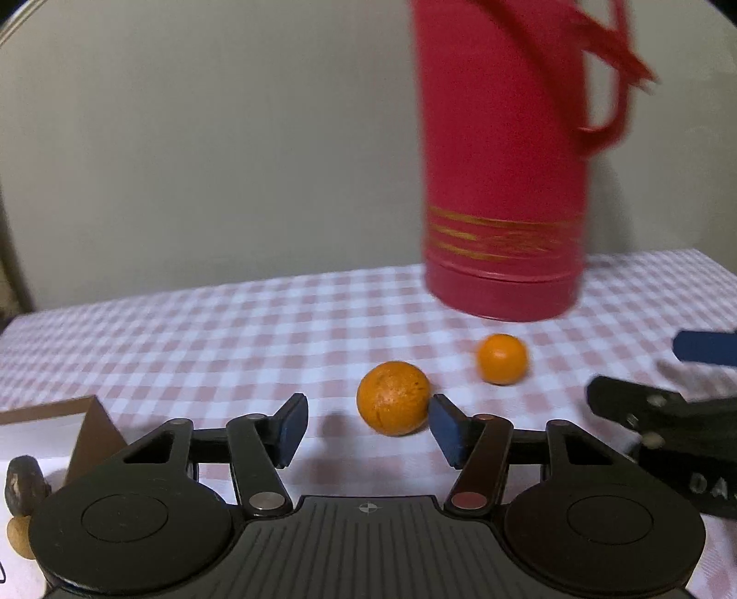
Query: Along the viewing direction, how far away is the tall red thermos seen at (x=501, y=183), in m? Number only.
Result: 0.204
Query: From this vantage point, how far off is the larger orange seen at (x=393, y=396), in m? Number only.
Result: 0.148
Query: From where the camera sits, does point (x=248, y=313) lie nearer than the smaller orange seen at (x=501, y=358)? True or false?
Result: false
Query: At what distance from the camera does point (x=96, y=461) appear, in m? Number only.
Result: 0.125
